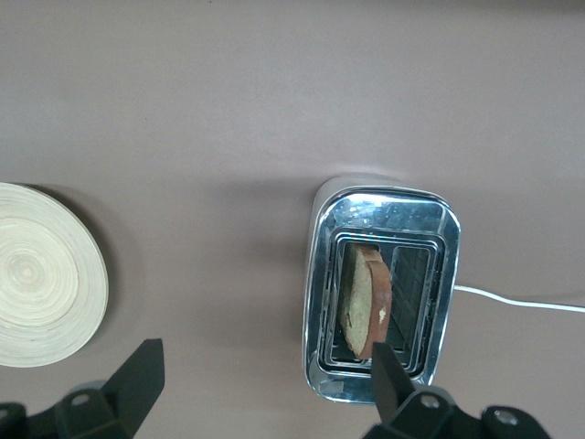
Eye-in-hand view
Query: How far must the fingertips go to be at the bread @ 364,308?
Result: 7.6 in.
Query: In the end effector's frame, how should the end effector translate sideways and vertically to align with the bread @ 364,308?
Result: Right 3.1 in, down 1.8 in.
